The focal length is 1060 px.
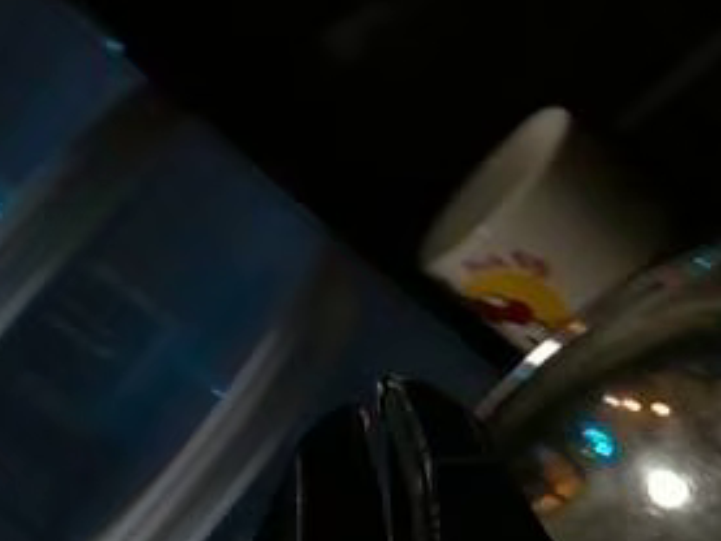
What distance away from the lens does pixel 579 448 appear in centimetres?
23.2

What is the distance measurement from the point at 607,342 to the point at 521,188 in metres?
0.169

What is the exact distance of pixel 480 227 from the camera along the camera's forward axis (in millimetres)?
423

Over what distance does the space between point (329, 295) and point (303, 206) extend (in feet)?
0.159

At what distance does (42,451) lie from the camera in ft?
1.330

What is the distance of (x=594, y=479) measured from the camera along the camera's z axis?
22.6 centimetres

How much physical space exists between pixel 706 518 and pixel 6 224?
0.285 m

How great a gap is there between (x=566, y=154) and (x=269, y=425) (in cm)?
16.6

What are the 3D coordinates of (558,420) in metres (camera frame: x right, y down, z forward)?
(0.044, 0.033, 0.238)

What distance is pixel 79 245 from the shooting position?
1.347 ft

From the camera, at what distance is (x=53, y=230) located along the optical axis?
405 millimetres

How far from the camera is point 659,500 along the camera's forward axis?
0.209 meters

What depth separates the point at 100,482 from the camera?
40.8 cm

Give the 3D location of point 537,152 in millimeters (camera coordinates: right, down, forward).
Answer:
(76, -52, 462)

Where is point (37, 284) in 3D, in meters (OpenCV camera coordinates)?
(-0.123, 0.005, 0.396)

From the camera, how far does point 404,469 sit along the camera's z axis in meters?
0.089

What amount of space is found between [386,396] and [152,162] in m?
0.357
